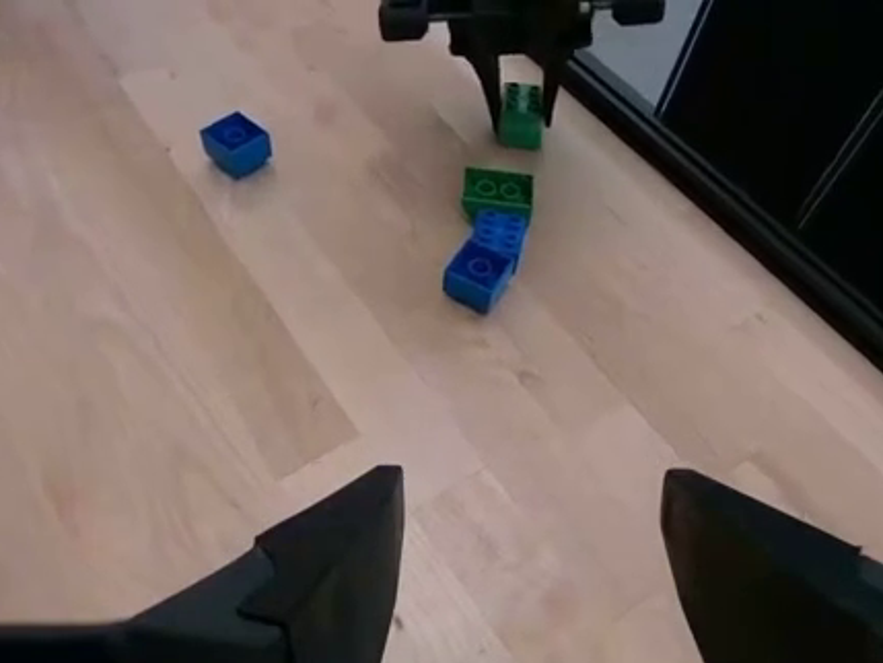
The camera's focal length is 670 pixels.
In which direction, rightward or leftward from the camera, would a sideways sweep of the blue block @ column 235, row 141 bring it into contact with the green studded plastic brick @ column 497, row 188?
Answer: Rightward
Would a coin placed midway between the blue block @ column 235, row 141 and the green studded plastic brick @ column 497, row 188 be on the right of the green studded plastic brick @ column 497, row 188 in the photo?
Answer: No
